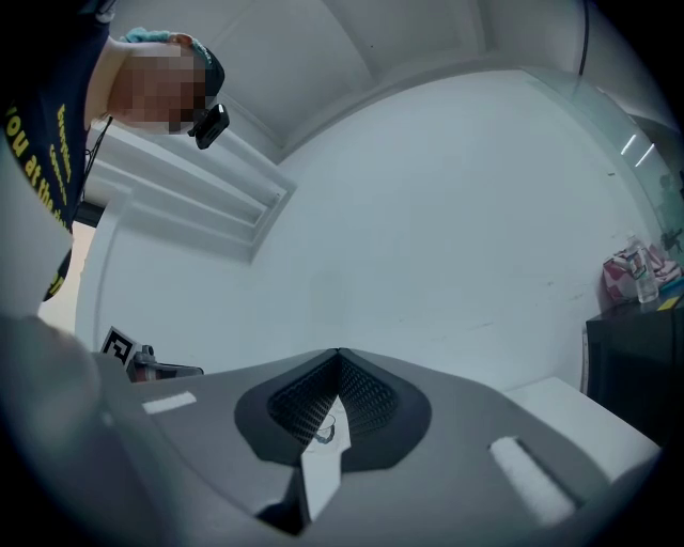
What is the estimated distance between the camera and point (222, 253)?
1.01 m

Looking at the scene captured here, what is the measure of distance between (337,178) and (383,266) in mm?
599

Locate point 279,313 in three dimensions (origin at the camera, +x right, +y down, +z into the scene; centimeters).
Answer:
(-35.9, 25.1, 89.1)

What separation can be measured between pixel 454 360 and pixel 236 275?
4.429ft

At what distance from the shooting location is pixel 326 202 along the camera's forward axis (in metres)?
0.87

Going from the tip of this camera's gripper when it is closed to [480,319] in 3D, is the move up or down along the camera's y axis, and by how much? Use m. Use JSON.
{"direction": "down", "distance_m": 0.111}

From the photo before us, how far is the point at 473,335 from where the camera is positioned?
16.74 inches

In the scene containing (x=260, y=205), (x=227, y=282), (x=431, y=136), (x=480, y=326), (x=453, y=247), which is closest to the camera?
(x=480, y=326)

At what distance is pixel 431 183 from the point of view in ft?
1.93

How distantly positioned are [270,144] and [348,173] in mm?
1501

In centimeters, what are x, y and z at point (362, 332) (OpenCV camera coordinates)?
(8.9, 25.3, 62.6)

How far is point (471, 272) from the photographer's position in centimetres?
46.6

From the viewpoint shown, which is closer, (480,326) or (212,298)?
(480,326)

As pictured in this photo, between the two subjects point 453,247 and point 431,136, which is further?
point 431,136

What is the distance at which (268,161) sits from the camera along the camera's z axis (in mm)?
846

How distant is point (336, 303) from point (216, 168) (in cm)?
109.0

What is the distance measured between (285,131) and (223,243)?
164.9 centimetres

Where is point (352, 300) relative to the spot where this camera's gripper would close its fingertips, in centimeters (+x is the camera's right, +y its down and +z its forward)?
(5.5, 7.5, 57.1)

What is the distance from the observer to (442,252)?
52.8 centimetres

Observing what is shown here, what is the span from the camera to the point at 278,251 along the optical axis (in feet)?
3.31

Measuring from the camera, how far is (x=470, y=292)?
457mm

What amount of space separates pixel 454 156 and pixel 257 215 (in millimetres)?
1438

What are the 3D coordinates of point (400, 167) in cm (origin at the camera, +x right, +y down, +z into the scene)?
(28.7, -50.2, 67.4)

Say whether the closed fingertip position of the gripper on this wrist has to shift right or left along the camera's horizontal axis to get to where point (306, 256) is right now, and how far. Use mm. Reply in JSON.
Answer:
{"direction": "left", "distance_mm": 183}

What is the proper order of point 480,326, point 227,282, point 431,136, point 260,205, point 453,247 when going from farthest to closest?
point 260,205 → point 227,282 → point 431,136 → point 453,247 → point 480,326

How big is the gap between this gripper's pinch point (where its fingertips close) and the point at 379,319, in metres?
0.54
